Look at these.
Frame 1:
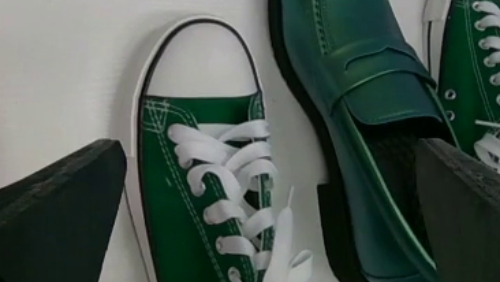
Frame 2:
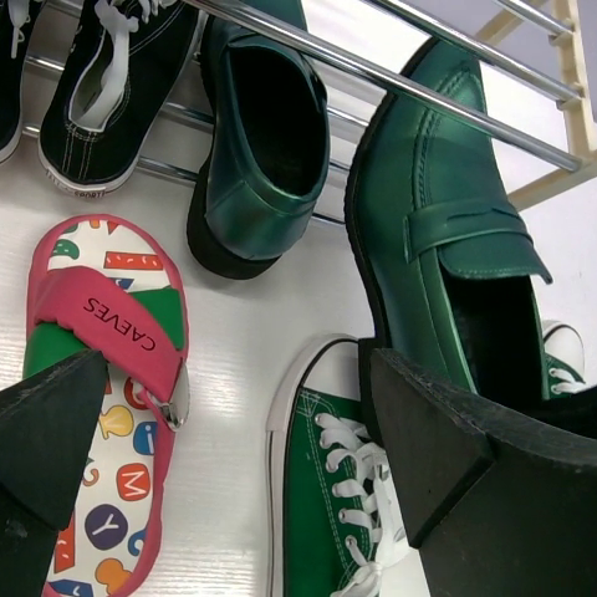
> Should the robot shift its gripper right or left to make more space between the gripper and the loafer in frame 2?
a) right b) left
b
